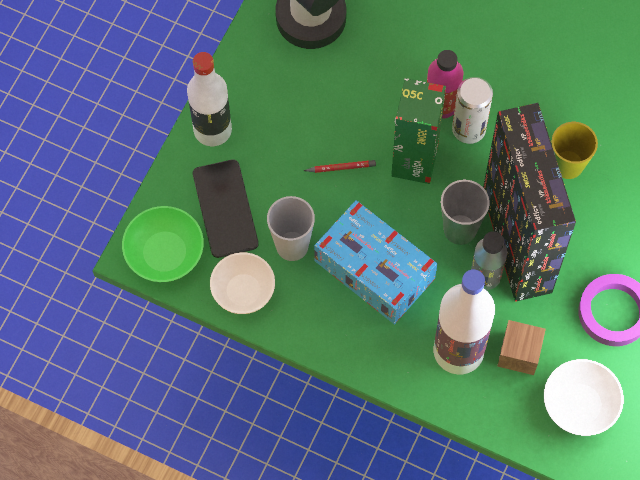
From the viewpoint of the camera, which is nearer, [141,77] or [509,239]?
[509,239]

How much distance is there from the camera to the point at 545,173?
249.1 centimetres

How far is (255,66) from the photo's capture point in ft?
9.433

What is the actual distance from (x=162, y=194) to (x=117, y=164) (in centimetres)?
75.0

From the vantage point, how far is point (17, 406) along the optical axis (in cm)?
207.3

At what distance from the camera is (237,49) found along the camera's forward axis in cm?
288.7

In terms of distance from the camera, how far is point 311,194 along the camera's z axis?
279.3cm

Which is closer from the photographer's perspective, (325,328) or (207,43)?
(325,328)

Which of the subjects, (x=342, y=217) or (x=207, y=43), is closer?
(x=342, y=217)

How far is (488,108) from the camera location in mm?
2726

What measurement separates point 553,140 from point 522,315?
10.58 inches

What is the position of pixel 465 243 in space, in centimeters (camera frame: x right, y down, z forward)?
(22.2, 0.5, 275.8)

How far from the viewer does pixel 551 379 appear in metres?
2.645

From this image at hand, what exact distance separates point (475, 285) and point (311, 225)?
0.334 metres

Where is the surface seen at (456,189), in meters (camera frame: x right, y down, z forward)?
(0.204, -0.075, 2.699)

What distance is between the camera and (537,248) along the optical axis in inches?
99.53

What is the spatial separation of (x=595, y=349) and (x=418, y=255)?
0.984ft
